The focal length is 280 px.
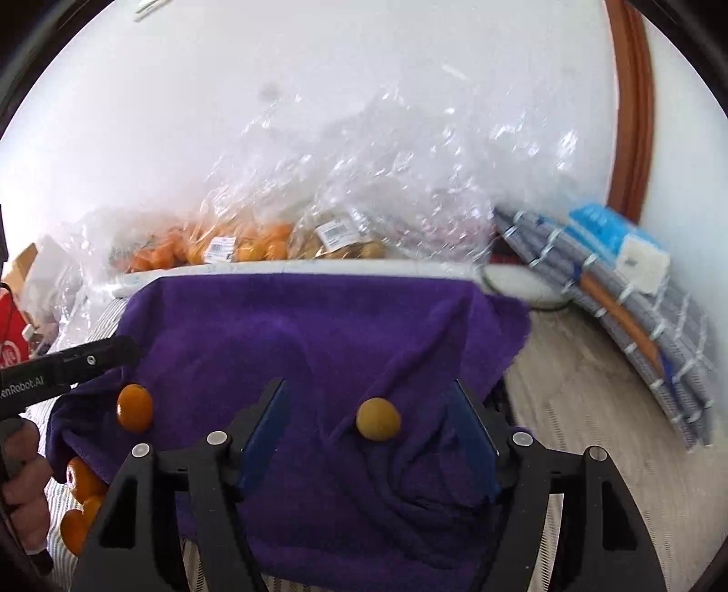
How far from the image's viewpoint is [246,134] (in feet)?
1.004

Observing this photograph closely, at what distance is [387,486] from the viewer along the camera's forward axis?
0.410 feet

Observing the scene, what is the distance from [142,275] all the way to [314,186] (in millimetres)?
253

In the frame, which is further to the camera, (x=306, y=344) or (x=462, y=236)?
(x=462, y=236)

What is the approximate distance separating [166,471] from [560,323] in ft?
0.982

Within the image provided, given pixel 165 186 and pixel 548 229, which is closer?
pixel 548 229

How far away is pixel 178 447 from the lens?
0.461 ft

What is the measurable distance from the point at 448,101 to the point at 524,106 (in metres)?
0.070

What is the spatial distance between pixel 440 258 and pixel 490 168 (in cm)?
9.2

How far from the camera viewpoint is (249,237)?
307 mm

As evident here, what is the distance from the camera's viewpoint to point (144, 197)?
352 millimetres

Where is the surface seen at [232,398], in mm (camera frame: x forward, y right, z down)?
(175, -97, 63)

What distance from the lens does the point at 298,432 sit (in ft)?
0.510

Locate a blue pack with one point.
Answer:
(614, 245)

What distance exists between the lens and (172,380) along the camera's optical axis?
184mm

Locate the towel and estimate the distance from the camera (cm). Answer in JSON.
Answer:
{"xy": [317, 328], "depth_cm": 21.9}

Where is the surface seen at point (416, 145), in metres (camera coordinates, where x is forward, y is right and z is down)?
(0.254, 0.049, -0.171)

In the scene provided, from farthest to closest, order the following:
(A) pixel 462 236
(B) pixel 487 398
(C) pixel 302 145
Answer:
(C) pixel 302 145 → (A) pixel 462 236 → (B) pixel 487 398

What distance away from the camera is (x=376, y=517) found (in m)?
0.112

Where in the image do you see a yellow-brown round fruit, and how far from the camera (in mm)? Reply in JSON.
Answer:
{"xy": [377, 419], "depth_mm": 144}
